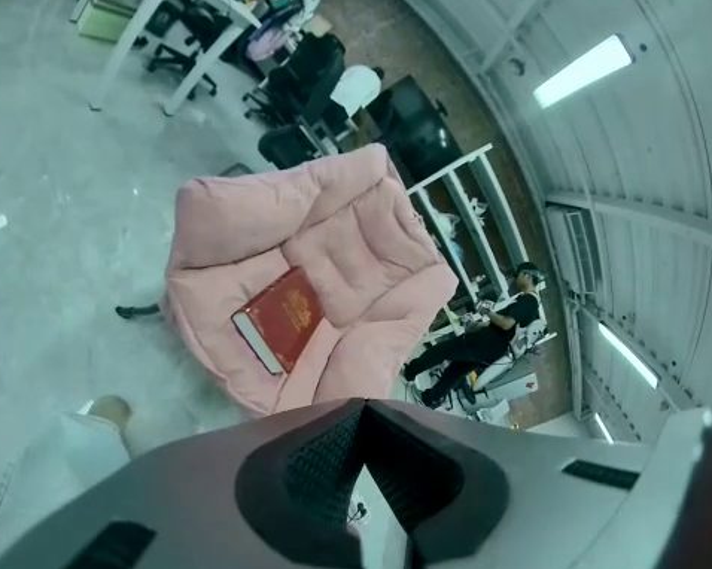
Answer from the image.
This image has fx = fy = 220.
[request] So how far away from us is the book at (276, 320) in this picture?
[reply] 19.1 in
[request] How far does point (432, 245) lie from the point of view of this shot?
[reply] 32.5 in
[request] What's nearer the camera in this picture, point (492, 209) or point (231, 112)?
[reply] point (231, 112)
